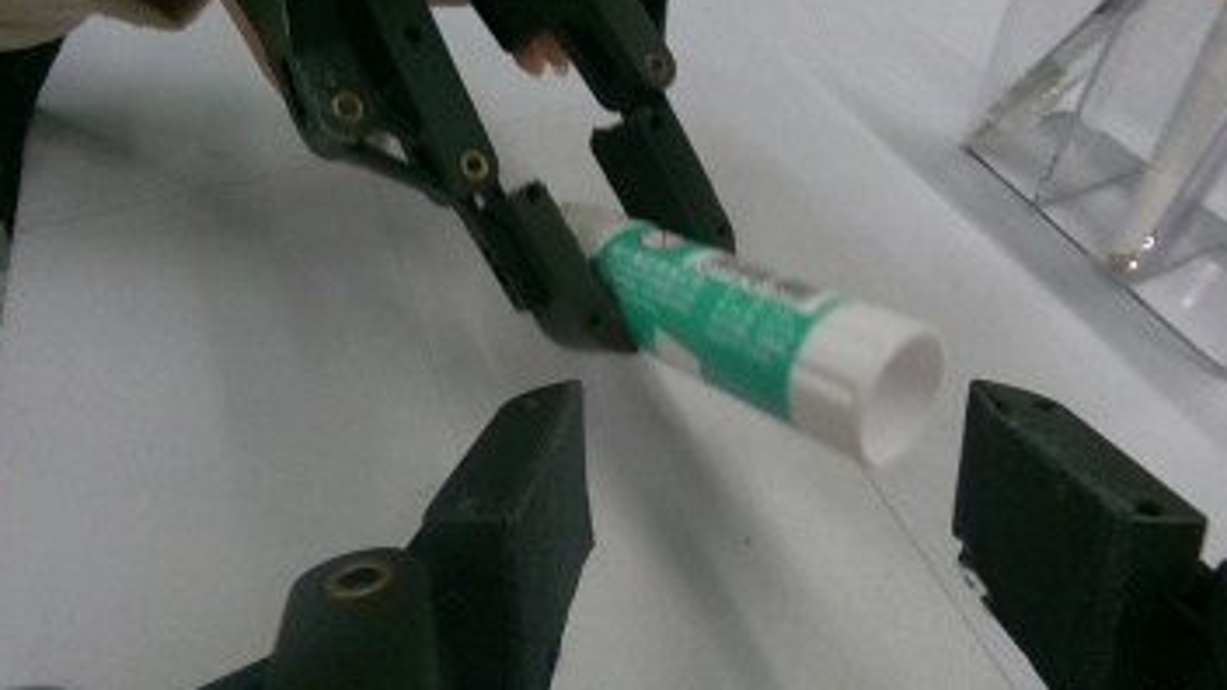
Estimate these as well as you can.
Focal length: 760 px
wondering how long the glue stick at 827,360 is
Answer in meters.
around 0.064 m

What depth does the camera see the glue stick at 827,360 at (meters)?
around 0.122 m

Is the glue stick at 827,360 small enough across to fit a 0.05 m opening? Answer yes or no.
yes

